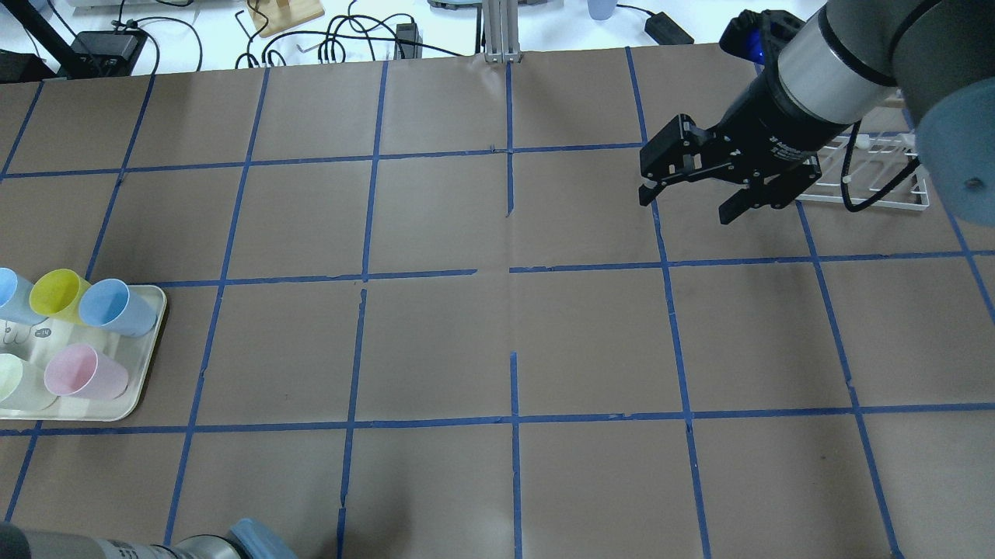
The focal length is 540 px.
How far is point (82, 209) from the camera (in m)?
0.99
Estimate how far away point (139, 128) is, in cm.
105.1
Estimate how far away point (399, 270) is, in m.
0.90
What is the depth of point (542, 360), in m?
0.82
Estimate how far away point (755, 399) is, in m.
0.78
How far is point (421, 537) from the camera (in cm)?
72.6
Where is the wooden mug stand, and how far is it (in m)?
(280, 14), 1.259 m
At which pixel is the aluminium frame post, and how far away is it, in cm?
(501, 17), 97.4 cm
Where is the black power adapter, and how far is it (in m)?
(94, 54), 1.226 m
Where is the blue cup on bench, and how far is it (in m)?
(600, 10), 1.190 m
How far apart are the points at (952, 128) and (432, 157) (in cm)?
81.7
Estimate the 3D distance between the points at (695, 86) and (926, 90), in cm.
80.6
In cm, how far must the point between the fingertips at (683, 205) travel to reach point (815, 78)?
19.6
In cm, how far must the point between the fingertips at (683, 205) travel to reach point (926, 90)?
27.4
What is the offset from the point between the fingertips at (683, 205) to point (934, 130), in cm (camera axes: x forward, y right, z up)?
-27.9, 3.0, -0.1
